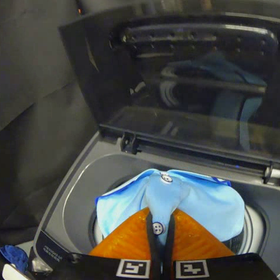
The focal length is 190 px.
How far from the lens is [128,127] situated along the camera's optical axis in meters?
0.329

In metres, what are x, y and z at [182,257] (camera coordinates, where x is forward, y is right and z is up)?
(0.076, 0.019, -0.067)

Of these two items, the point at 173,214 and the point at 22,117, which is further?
the point at 22,117

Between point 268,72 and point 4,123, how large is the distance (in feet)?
2.464

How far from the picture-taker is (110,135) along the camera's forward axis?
14.67 inches

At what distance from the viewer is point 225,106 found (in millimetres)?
210

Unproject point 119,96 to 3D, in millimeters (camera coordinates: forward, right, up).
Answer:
(278, -32, 74)

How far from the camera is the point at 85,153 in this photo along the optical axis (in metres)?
0.370

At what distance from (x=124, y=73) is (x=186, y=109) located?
0.098m

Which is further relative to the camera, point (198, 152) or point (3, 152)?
point (3, 152)

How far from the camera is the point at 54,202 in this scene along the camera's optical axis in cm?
30.0

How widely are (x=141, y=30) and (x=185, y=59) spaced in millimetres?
61

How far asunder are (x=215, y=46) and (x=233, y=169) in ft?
0.638

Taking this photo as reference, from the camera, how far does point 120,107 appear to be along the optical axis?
29.8cm

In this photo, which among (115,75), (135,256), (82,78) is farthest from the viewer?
(82,78)

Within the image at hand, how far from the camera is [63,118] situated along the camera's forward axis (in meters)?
0.721

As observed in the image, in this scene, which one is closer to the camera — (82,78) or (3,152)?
(82,78)

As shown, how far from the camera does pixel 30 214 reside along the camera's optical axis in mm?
816

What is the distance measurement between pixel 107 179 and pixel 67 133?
0.481m

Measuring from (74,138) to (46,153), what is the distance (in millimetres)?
142

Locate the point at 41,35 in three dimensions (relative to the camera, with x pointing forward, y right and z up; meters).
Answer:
(0.494, -0.349, 0.394)

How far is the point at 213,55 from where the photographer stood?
0.539ft

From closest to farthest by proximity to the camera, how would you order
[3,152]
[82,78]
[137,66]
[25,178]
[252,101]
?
[252,101]
[137,66]
[82,78]
[3,152]
[25,178]
